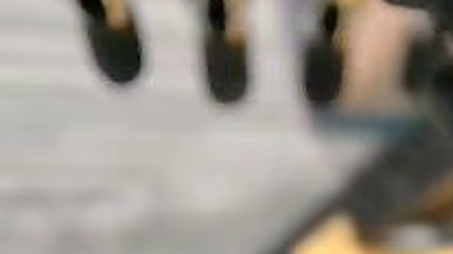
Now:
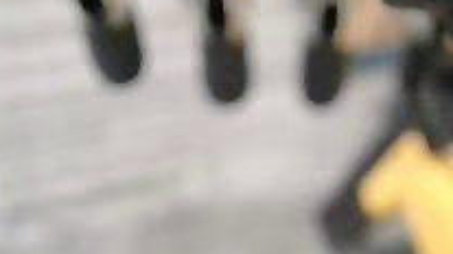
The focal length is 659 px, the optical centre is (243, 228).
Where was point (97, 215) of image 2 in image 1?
[25, 220]
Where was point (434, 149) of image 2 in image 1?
[362, 232]
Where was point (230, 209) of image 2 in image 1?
[166, 243]
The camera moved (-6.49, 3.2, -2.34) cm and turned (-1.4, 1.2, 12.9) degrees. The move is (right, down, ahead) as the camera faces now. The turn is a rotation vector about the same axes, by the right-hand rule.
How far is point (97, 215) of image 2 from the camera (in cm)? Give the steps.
Same point in image 1: (25, 220)
Lens distortion: small
With the camera's turn undone = (25, 220) rotated by (1.4, -1.2, -12.9) degrees = (12, 255)
Parallax in x = 12 - 97 = -85 px
Pixels from centre = 12 - 243 = -231 px
Depth = (focal length * move right - pixels from centre * move ahead) / parallax = (659 * (-6.49) - (-231) * (-2.34)) / (-85) = (-4276.91 - 540.54) / (-85) = -4817.45 / (-85) = 56.7 cm
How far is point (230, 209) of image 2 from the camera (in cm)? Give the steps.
Same point in image 1: (166, 243)
Lens distortion: small
With the camera's turn undone = (166, 243) rotated by (1.4, -1.2, -12.9) degrees = (156, 245)
Parallax in x = 156 - 230 = -74 px
Pixels from centre = 156 - 243 = -87 px
Depth = (focal length * move right - pixels from centre * move ahead) / parallax = (659 * (-6.49) - (-87) * (-2.34)) / (-74) = (-4276.91 - 203.58) / (-74) = -4480.49 / (-74) = 60.5 cm
